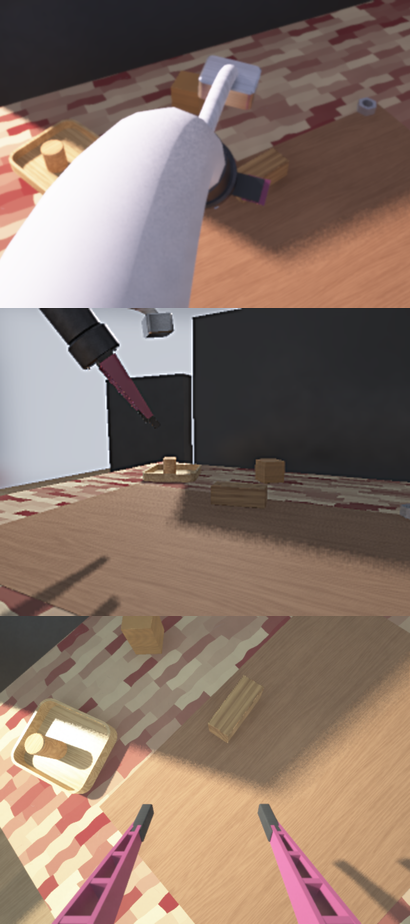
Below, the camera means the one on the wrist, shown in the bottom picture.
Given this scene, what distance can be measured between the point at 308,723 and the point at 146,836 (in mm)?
273

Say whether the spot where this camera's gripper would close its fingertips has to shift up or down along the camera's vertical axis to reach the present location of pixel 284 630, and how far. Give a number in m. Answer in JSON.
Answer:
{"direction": "up", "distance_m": 0.239}

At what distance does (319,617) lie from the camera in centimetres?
25.8

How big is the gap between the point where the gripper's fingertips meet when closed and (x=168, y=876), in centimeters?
16.8

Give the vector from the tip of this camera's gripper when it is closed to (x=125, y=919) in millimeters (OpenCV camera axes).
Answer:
(-105, 170, 110)

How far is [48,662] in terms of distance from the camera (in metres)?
0.29

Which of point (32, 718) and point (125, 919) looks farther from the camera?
point (32, 718)

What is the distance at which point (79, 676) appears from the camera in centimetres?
28.4

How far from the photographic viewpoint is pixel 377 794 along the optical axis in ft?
0.71

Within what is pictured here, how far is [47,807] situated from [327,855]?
1.300ft

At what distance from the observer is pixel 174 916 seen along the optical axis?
8.62 inches

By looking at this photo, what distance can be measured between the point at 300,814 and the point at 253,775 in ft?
0.25

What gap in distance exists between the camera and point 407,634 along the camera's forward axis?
24.1 cm

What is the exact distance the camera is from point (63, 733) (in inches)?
10.57

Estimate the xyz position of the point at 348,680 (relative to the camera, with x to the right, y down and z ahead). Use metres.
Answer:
(0.202, -0.126, 0.240)

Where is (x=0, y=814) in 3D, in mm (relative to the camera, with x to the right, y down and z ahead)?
(-316, 68, 262)

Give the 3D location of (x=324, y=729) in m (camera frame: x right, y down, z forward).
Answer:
(0.164, -0.056, 0.234)

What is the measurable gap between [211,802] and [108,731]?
0.18m

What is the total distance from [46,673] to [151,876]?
1.223 feet

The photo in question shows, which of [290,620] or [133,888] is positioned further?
[290,620]

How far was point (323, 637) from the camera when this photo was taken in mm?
252

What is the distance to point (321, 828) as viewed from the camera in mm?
217

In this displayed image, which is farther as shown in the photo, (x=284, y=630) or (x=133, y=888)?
(x=284, y=630)

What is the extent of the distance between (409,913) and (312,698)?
283 millimetres

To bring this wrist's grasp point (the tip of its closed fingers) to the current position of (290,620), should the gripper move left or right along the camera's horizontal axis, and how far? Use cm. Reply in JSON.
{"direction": "right", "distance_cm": 13.1}
